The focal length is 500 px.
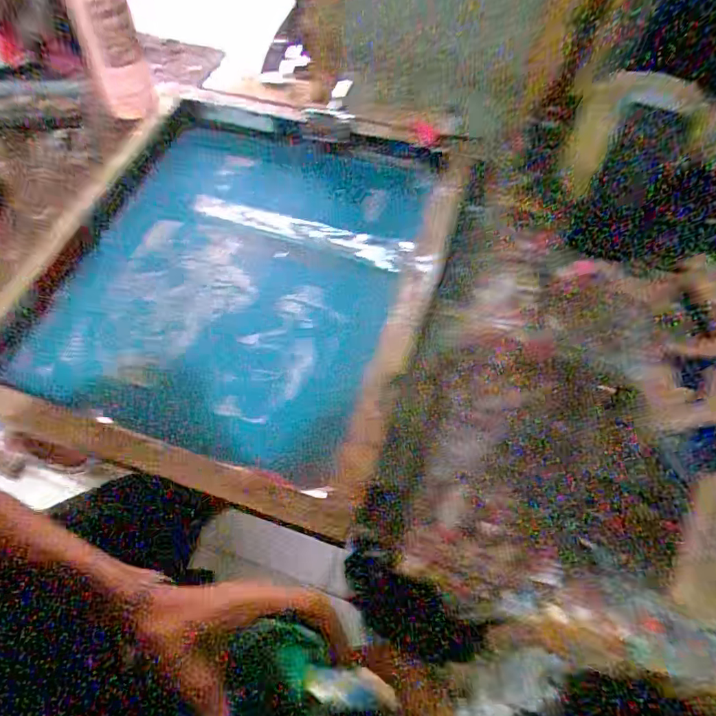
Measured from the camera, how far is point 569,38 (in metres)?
0.71

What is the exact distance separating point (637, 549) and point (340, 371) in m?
0.31

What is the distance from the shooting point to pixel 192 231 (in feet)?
2.15

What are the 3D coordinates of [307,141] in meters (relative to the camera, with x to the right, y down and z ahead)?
(-0.075, -0.304, 0.728)

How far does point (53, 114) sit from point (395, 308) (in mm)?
606

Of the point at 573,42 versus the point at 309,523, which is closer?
the point at 309,523

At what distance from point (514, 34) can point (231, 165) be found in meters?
0.41

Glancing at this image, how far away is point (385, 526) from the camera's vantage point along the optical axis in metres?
0.46

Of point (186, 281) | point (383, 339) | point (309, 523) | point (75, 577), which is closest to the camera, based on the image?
point (75, 577)

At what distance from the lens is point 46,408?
0.47 metres

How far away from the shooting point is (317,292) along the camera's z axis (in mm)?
602

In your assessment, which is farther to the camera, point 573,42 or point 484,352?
point 573,42

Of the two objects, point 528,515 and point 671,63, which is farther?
point 671,63

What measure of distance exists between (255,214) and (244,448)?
1.055 ft

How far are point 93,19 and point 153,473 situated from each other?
25.10 inches

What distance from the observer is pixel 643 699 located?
1.908 ft

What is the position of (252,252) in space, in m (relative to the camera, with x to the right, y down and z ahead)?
(-0.137, -0.134, 0.644)

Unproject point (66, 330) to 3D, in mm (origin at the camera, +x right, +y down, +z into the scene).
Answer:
(-337, -31, 554)

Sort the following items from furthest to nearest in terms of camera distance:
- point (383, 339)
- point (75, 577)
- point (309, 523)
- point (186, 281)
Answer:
point (186, 281) → point (383, 339) → point (309, 523) → point (75, 577)

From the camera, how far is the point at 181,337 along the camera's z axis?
567 mm

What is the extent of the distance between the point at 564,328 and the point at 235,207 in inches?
17.25

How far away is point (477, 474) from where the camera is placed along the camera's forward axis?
49.1 centimetres

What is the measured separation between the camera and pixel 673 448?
1.675ft
